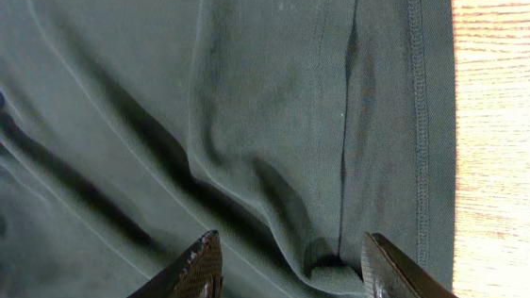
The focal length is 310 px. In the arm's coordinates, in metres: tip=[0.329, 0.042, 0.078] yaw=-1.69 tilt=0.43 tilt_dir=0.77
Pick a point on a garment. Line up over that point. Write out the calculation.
Garment: at (229, 92)
Where the gripper would land: (350, 170)
Gap right in the image ≈ -0.081 m
Gap up in the image ≈ 0.044 m
Image right, in the arm's axes = (cos(yaw), sin(yaw)) = (cos(-1.69), sin(-1.69)) = (-0.119, -0.993)
Image up, in the arm's axes = (-sin(yaw), cos(yaw)) = (0.993, -0.119)
Move = gap right × image right + gap up × image up = -0.081 × (-0.119, -0.993) + 0.044 × (0.993, -0.119) = (0.053, 0.075) m
Goal = tip + move = (0.329, 0.042) + (0.053, 0.075) = (0.382, 0.117) m
Length of the move = √(0.053² + 0.075²) = 0.092 m
Lined up to begin with (within 0.02 m)? 0.092 ≥ 0.02, so no
